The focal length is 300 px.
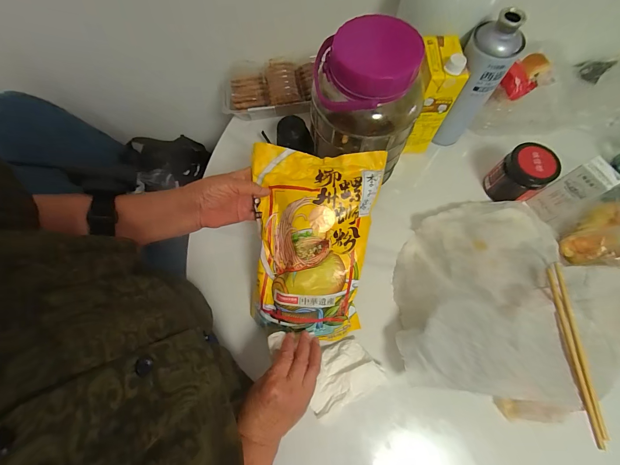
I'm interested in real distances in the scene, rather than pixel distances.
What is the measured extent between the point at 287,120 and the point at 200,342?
1.390 feet

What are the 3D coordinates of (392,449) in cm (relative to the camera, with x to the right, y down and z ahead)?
(12.4, 32.7, 44.5)

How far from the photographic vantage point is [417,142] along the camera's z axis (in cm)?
59.1

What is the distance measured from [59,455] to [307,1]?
58.6 centimetres

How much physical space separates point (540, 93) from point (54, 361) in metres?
0.82

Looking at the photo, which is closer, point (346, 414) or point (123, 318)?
point (123, 318)

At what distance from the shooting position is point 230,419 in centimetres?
28.5

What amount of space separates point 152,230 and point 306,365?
0.26 metres

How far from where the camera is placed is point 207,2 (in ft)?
1.54

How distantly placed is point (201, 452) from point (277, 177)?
0.32 meters

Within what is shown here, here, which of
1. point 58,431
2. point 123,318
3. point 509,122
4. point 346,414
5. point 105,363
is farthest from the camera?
point 509,122

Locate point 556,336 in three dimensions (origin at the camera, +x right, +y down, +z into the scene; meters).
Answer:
(0.363, 0.153, 0.436)

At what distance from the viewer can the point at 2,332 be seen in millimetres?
146

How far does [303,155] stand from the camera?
43.5cm

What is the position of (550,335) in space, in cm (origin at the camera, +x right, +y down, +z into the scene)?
(35.4, 15.2, 43.7)

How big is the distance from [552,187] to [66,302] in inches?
27.01

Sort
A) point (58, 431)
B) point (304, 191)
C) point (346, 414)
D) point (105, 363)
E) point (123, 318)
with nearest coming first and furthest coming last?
1. point (58, 431)
2. point (105, 363)
3. point (123, 318)
4. point (304, 191)
5. point (346, 414)

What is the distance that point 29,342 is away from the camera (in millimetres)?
151

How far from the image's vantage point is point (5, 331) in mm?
147

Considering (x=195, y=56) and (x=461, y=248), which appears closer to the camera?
(x=461, y=248)

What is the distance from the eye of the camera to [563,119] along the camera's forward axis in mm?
588

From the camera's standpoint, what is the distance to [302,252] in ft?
1.38

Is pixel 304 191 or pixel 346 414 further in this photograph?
pixel 346 414
